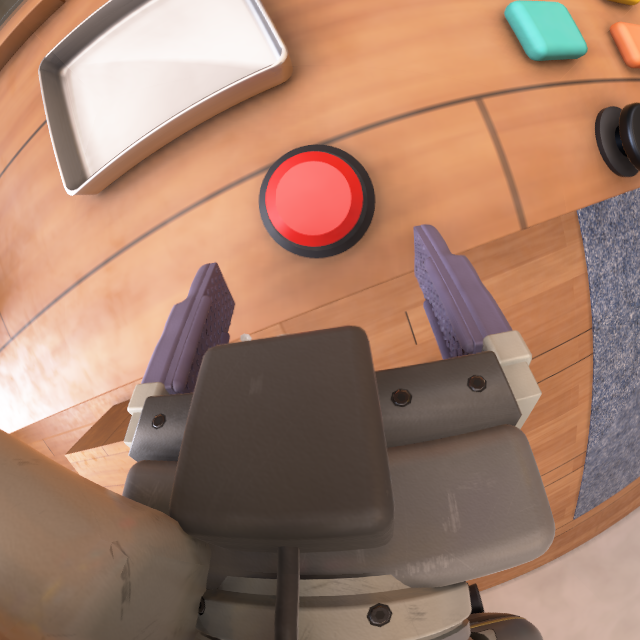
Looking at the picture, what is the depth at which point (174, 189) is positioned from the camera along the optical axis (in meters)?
0.178

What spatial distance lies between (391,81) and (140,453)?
0.212 m

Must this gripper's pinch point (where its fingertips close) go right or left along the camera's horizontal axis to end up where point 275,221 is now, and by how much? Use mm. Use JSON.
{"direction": "left", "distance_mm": 21}

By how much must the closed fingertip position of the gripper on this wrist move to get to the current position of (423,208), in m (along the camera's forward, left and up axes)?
(0.020, -0.062, 0.039)

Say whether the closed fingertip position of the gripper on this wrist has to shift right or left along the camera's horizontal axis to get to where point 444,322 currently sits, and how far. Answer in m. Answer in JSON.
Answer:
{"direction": "right", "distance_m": 0.047}

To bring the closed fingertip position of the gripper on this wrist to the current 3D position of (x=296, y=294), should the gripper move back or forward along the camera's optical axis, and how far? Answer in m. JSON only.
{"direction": "forward", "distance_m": 0.040}

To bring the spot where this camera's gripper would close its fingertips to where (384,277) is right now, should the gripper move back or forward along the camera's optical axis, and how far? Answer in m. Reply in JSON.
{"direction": "forward", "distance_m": 0.034}

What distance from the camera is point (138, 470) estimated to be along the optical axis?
64 mm

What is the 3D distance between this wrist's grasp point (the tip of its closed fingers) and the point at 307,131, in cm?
8.3

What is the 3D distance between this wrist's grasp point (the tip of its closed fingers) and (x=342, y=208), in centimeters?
3.0

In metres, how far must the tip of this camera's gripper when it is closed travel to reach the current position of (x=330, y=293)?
0.041

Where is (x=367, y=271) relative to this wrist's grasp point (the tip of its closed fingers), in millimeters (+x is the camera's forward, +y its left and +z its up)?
(33, -29, 2)

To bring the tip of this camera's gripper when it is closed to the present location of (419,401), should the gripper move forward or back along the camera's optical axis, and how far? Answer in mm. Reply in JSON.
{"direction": "back", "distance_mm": 90}

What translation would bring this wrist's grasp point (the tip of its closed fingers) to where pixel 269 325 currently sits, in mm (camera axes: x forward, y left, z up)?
(47, 31, -30)

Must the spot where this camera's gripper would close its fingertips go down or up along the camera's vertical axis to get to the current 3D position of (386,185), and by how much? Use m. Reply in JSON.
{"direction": "up", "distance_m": 0.051}

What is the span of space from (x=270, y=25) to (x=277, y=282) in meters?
0.152

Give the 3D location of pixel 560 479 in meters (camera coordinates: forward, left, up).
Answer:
(1.430, -1.469, -0.974)

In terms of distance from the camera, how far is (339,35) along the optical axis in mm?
143

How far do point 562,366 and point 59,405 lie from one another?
5.518 ft

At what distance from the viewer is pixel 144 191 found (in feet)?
0.585
